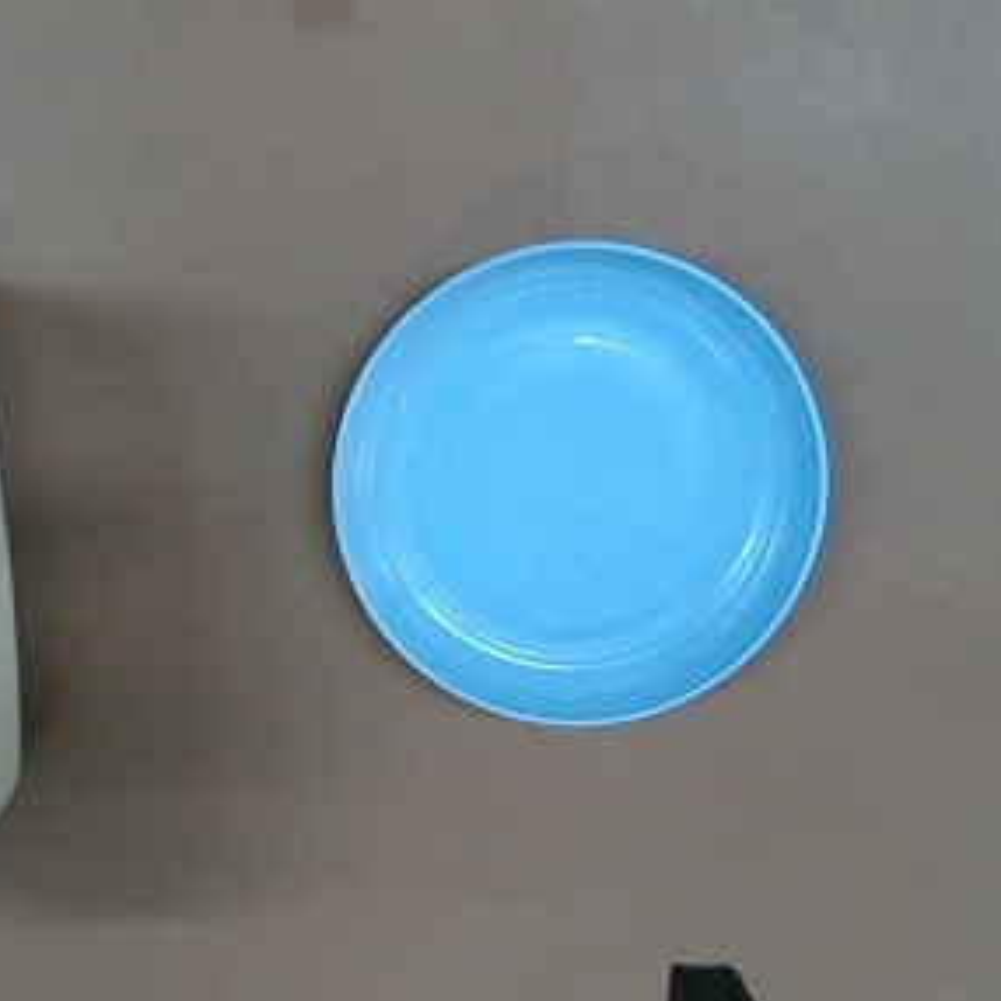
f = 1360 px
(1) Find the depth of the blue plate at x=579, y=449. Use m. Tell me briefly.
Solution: Looking through the camera, the blue plate at x=579, y=449 is about 0.557 m away.
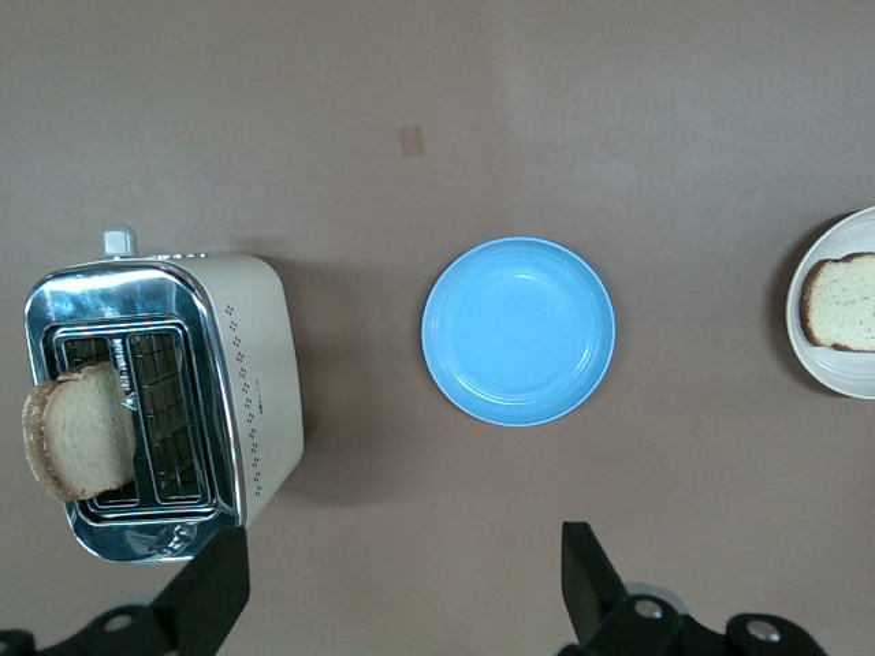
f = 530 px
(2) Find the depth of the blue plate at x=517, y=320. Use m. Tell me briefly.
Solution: Looking through the camera, the blue plate at x=517, y=320 is about 0.557 m away.
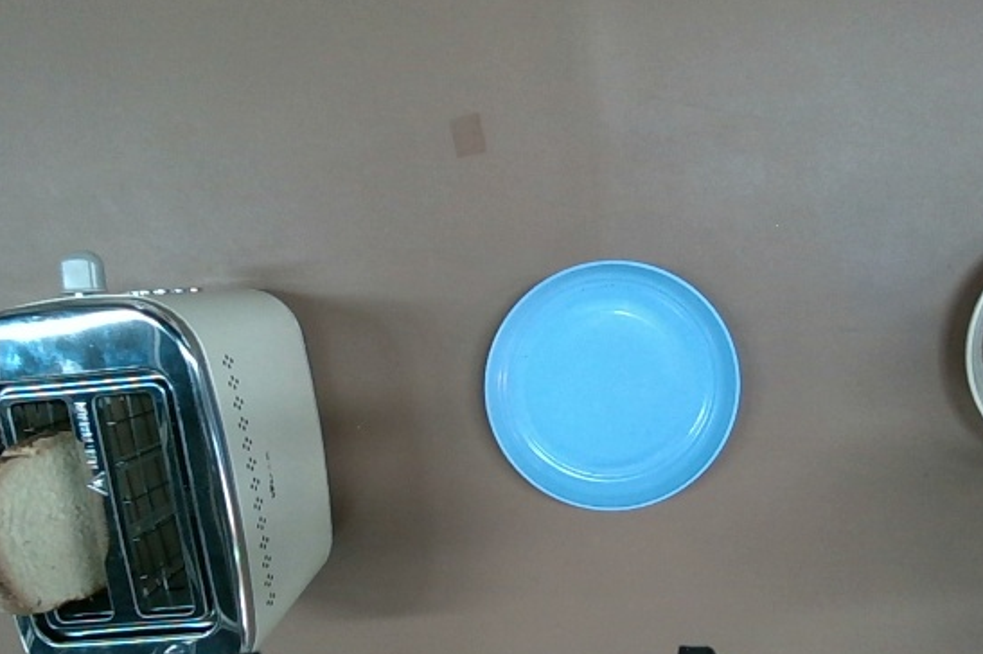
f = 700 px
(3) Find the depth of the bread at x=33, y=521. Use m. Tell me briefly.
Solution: Looking through the camera, the bread at x=33, y=521 is about 0.391 m away.
